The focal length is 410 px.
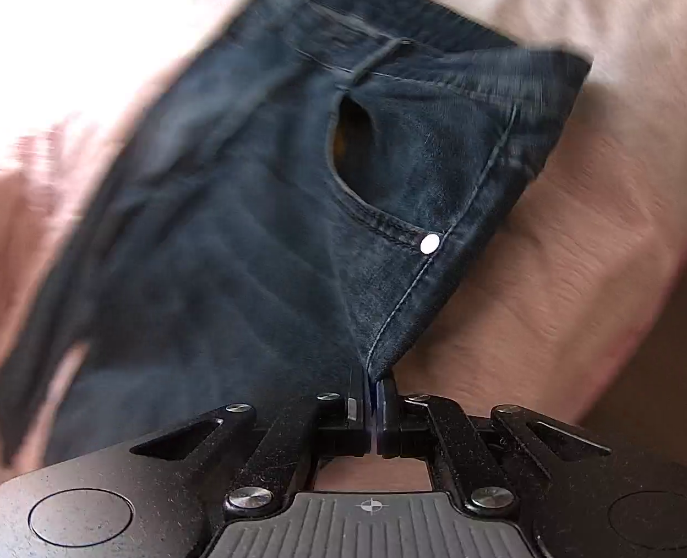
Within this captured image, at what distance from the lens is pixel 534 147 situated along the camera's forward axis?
14.9 centimetres

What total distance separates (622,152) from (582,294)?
0.243 ft

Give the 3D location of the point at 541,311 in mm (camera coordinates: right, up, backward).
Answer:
(89, -15, -170)

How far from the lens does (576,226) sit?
0.552 ft

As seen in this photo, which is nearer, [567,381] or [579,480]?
[579,480]

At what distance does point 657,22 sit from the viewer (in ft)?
0.486

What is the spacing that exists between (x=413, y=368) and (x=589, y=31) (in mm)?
214

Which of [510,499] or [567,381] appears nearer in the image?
[510,499]

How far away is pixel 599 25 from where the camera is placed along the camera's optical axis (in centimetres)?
16.9

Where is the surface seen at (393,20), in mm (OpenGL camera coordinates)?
(31, 172, -234)

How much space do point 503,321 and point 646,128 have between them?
12.4cm

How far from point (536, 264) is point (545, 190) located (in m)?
0.038

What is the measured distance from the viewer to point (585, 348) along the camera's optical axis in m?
0.167

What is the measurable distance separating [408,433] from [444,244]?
3.52 inches

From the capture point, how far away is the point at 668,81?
14.6 centimetres

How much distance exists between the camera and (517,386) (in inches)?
6.75

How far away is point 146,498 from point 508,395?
160 mm

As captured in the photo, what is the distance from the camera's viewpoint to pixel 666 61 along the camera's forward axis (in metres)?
0.146

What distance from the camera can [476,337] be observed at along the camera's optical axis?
0.599 ft

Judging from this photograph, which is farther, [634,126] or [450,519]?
[634,126]

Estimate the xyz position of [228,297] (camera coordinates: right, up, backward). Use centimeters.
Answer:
(-7.0, -1.1, -24.4)
